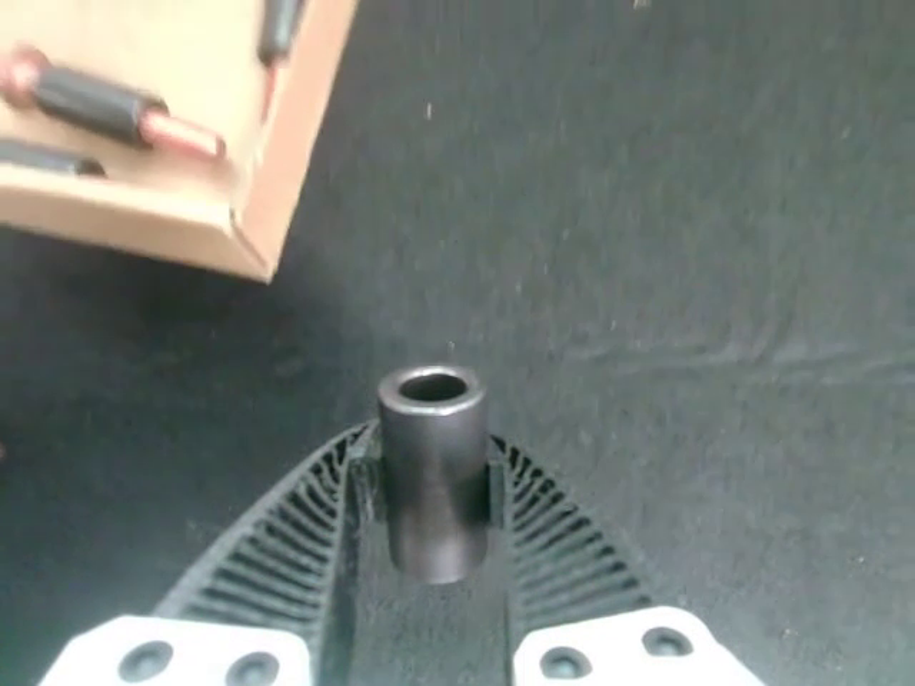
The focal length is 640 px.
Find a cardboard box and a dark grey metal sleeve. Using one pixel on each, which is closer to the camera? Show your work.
Cardboard box: pixel (163, 206), depth ≈ 16.3 cm
Dark grey metal sleeve: pixel (431, 406), depth ≈ 10.6 cm
Comparison: 10.6 < 16.3
Closer to the camera: dark grey metal sleeve
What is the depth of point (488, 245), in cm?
21.6
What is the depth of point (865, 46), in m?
0.237
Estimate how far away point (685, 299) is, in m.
0.214
